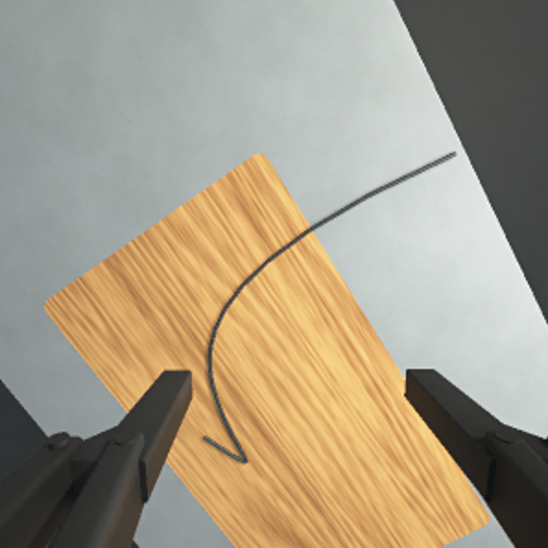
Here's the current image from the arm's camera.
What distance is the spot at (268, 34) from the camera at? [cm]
31.9 centimeters.
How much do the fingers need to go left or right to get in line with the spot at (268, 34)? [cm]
1.1 centimeters left.
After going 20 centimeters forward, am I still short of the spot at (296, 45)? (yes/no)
Yes.
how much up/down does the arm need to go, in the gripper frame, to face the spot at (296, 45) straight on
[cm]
20.6 centimeters up.
